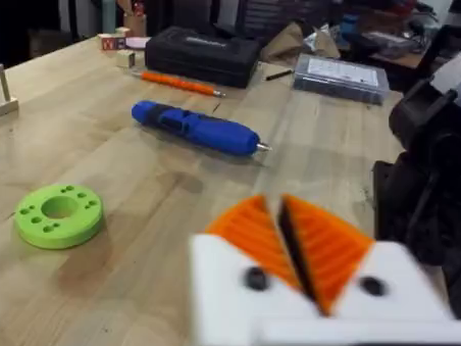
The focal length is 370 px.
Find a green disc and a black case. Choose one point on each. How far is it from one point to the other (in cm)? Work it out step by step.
Green disc: pixel (58, 213), depth ≈ 40.6 cm
Black case: pixel (216, 60), depth ≈ 75.6 cm
Offset across the image ≈ 35.1 cm
Depth offset = 75.6 - 40.6 = 35.0 cm
Total distance = √(offset across the image² + depth offset²) = √(35.1² + 35.0²) = 49.6 cm
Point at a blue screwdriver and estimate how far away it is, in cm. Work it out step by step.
Location: (214, 133)
Opposite edges: (132, 113), (269, 147)
Apparent span = √((269 - 132)² + (147 - 113)²) = 141 px
Real span ≈ 22.1 cm
Depth = focal length · real span / apparent span = 370 · 22.1 / 141 = 58.0 cm
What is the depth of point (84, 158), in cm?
50.8
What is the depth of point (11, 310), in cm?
31.3
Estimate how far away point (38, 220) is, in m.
0.38
